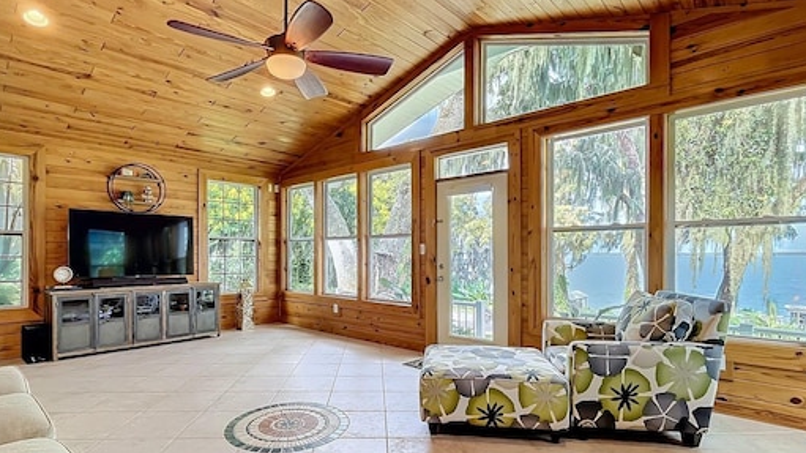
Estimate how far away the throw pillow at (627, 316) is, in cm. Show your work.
Endpoints: (648, 292), (615, 339)
Real size ≈ 40.7 cm
Size in pixels = √((648 - 615)² + (339 - 292)²) = 57 px
Focal length ≈ 430 px
Depth = focal length · real size / size in pixels = 430 · 40.7 / 57 = 307.0 cm
